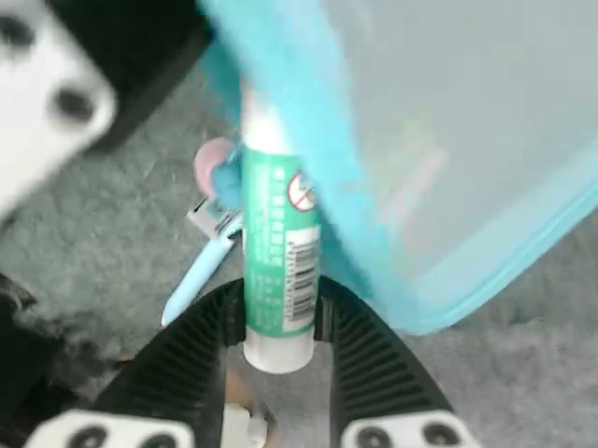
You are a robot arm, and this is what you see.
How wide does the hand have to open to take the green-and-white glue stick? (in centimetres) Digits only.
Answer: 2.0
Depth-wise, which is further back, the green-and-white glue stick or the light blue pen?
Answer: light blue pen
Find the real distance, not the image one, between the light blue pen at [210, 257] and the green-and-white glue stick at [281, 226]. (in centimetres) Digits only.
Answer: 12.6
